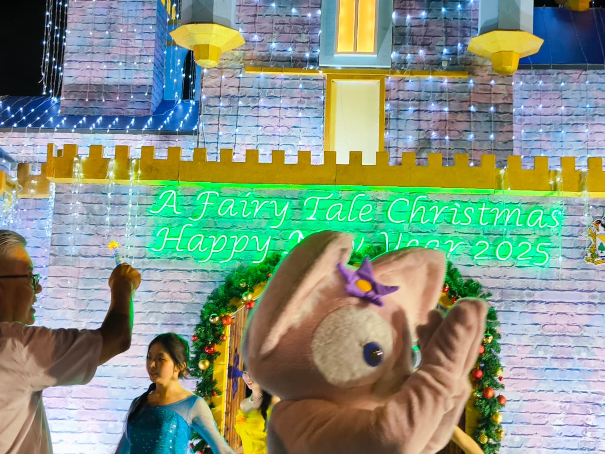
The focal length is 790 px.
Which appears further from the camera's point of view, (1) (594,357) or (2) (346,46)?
(2) (346,46)

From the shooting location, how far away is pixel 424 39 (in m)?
10.7

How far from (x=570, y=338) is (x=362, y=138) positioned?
3.72 metres

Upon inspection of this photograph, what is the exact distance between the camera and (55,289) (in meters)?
8.83

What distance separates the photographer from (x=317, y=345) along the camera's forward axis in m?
2.27

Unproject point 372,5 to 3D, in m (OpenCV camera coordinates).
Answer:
(0.95, -3.00, 10.70)

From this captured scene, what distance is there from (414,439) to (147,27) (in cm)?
1665

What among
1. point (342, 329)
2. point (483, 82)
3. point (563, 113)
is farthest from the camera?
point (563, 113)

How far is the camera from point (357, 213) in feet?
28.8

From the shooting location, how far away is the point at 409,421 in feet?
6.62

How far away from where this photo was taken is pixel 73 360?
8.18 ft

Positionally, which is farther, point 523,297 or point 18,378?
point 523,297

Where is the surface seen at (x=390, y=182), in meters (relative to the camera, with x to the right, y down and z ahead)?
(0.98, -0.49, 8.74)

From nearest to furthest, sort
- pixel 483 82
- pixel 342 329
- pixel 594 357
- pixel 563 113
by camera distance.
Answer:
pixel 342 329 < pixel 594 357 < pixel 483 82 < pixel 563 113

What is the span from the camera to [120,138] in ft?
54.2

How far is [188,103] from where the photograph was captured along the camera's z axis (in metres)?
17.6

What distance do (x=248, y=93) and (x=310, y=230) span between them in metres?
2.79

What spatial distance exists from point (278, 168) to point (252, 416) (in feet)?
9.27

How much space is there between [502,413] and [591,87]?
9.24 metres

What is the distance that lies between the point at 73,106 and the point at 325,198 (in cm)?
1028

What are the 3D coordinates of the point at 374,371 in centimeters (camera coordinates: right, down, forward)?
(21, 42, 230)

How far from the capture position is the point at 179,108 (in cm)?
1731

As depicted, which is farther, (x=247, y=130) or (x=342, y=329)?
(x=247, y=130)
